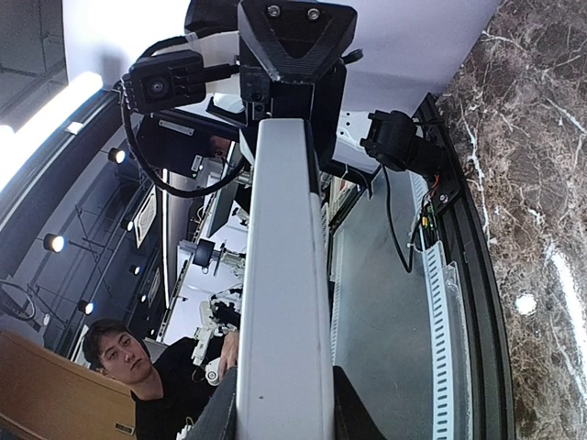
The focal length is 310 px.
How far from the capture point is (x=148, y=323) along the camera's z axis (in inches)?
178.34

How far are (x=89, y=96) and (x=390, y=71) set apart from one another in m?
0.678

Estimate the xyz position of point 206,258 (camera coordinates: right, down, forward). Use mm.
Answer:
(-902, 431, 3552)

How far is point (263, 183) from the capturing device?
0.117m

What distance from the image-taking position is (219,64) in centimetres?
19.7

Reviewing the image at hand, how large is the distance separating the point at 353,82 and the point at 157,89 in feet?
1.783

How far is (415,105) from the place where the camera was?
63.0 centimetres

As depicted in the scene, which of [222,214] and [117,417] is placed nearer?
[222,214]

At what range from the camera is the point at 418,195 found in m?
0.558

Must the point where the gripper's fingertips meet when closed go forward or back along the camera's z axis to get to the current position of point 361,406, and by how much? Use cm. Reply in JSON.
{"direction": "back", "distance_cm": 2.6}

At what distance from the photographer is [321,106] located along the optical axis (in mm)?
199

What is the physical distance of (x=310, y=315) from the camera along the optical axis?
0.272 feet

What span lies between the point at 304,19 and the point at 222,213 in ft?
3.130

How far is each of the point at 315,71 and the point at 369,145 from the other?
1.174 ft

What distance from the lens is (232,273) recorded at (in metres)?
3.499

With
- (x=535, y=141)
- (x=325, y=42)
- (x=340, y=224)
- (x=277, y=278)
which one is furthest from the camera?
(x=340, y=224)

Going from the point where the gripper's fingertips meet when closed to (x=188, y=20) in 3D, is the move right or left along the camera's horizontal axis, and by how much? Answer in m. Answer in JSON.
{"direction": "left", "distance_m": 0.081}

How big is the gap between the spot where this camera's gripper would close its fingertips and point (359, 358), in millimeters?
551

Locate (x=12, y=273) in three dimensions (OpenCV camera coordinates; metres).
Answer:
(-2.819, 0.547, 2.374)

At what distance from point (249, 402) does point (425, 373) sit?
405mm

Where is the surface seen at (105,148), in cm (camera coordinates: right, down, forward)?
(-238.1, -96.3, 362.8)

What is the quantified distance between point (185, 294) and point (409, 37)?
3.489m

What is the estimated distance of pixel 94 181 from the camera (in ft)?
11.976

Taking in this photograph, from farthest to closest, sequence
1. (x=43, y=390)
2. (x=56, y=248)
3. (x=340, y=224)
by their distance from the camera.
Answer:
(x=56, y=248)
(x=43, y=390)
(x=340, y=224)

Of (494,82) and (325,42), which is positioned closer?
(325,42)

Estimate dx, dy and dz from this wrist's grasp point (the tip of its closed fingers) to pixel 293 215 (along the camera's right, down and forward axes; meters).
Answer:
(0.003, -0.054, 0.013)

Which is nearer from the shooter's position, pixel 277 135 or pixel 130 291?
pixel 277 135
